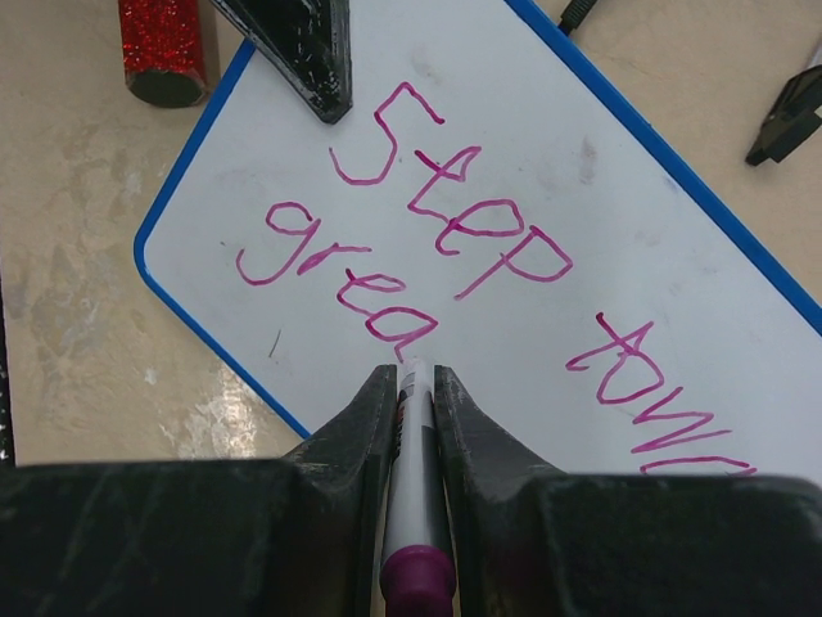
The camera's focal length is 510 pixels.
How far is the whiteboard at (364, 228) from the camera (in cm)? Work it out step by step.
Actual size ≈ 25.9 cm
Endpoints: (146, 219), (760, 245)
Apparent size = sqrt((760 - 146)^2 + (245 - 219)^2) = 615 px
Distance = focal length * actual size / apparent size = 510 * 25.9 / 615 = 21.5 cm
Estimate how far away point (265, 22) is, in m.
0.18
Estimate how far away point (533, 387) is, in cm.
21.6
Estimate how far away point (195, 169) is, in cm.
22.6
